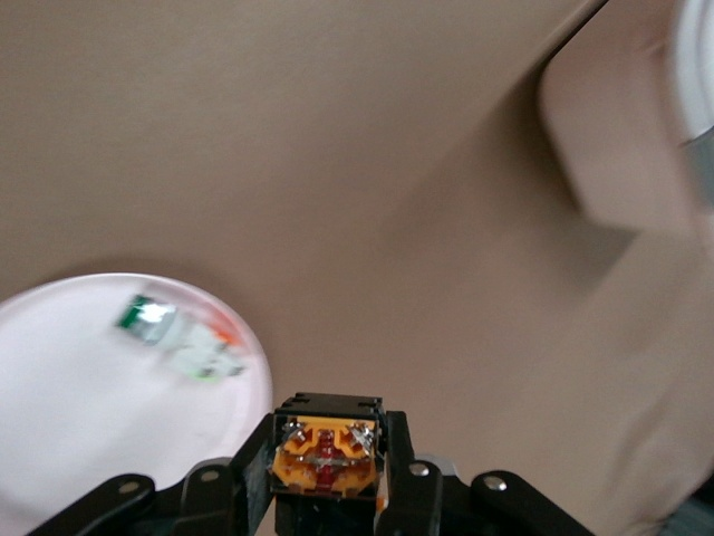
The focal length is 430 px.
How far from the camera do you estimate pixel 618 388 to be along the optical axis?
0.557m

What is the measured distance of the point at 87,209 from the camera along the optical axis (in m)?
0.256

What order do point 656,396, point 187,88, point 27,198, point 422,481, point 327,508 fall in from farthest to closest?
point 656,396 → point 187,88 → point 27,198 → point 327,508 → point 422,481

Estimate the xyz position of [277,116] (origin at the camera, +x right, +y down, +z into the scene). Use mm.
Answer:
(-58, -109, 301)

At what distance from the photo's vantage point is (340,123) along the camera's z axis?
32.4 cm

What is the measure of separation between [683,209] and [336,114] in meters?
0.287

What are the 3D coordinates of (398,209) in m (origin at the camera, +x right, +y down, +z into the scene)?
(0.032, -0.053, 0.360)

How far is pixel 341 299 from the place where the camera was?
13.66 inches

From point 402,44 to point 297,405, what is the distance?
30.2 centimetres

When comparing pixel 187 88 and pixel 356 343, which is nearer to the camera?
pixel 187 88

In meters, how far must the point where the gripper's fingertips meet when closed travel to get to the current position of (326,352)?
0.184

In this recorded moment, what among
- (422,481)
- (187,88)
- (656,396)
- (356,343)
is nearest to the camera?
(422,481)

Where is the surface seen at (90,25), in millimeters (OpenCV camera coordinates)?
(-154, -141, 245)

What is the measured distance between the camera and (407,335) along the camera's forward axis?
38.4cm

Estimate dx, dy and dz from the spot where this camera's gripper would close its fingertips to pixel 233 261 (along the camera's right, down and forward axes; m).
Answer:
(-0.078, -0.070, 0.138)

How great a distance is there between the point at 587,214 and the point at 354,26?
0.996ft

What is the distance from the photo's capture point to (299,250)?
324 mm

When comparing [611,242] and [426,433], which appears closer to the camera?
[426,433]

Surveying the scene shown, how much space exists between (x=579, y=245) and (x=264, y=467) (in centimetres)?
44.8

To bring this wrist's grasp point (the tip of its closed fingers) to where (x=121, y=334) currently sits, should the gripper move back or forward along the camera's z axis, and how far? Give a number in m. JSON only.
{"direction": "forward", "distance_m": 0.109}

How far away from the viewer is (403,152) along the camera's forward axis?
354 mm

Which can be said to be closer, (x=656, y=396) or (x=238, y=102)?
(x=238, y=102)

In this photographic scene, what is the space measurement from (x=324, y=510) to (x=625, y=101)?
344 millimetres

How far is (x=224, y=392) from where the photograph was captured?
311mm

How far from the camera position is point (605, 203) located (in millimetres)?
416

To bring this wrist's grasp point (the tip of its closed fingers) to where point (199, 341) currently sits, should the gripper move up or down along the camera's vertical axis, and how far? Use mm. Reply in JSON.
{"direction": "up", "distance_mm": 21}

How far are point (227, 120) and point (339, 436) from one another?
23.0 centimetres
